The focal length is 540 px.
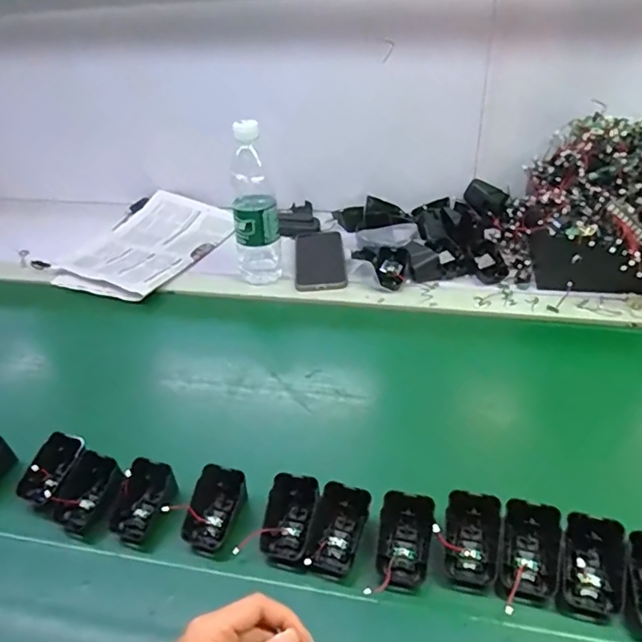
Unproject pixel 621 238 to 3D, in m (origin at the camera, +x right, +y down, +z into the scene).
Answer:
(0.368, -0.101, 0.658)

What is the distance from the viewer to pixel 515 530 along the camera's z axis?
0.45 meters

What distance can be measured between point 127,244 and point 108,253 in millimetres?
47

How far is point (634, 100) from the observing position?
74.4 cm

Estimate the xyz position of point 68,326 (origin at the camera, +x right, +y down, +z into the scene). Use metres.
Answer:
(-0.432, 0.009, 0.919)

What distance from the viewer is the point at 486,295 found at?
752 millimetres

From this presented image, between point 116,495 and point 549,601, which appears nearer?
point 549,601

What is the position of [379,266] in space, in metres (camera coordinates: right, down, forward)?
(0.087, -0.082, 0.798)

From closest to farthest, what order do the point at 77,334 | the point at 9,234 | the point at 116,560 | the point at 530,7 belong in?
the point at 116,560
the point at 530,7
the point at 77,334
the point at 9,234

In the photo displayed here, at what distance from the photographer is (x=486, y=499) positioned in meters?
0.46

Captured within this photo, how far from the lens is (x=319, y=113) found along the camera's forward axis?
3.732 feet

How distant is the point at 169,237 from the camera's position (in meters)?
0.96

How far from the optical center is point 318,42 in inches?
41.90

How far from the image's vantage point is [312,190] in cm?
120.9

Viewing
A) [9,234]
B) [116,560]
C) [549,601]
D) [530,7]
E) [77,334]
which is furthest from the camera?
[9,234]

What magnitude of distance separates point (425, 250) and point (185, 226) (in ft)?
1.46

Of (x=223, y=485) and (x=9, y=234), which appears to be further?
(x=9, y=234)

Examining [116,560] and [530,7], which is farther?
[530,7]

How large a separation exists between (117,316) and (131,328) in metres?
0.03

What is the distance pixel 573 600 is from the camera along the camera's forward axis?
1.375 feet

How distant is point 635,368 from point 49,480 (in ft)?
2.37

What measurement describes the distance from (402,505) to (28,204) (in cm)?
101.2

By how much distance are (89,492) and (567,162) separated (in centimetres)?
73.0
